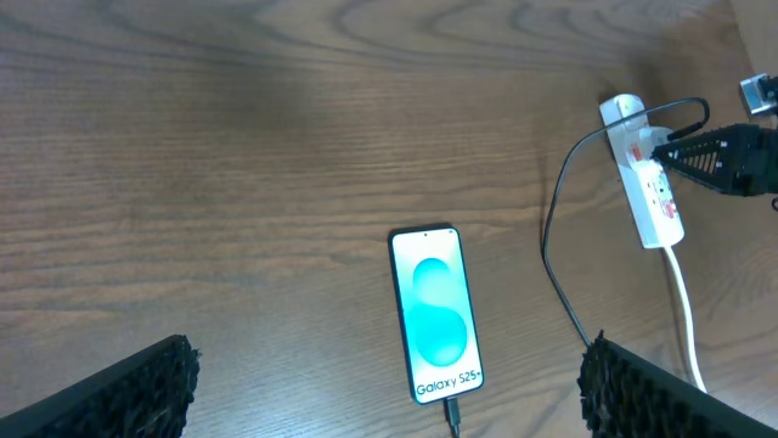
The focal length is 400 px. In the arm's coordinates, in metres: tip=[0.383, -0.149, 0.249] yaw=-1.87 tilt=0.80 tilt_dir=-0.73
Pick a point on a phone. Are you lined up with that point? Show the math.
Phone: pixel (426, 247)
Going straight down, the gripper lands at: (267, 330)
Error right in the image ≈ 0.140 m
Error up in the image ≈ 0.079 m
Image right, in the arm's axes = (cos(yaw), sin(yaw)) = (cos(-1.87), sin(-1.87)) = (-0.295, -0.956)
Image up, in the arm's axes = (-sin(yaw), cos(yaw)) = (0.956, -0.295)
Move = error right × image right + error up × image up = 0.140 × (-0.295, -0.956) + 0.079 × (0.956, -0.295) = (0.034, -0.157) m
New position = tip + move = (0.383, -0.149) + (0.034, -0.157) = (0.417, -0.306) m
Length of the move = √(0.034² + (-0.157)²) = 0.161 m
Lined up (within 0.02 m)? 0.161 ≥ 0.02, so no
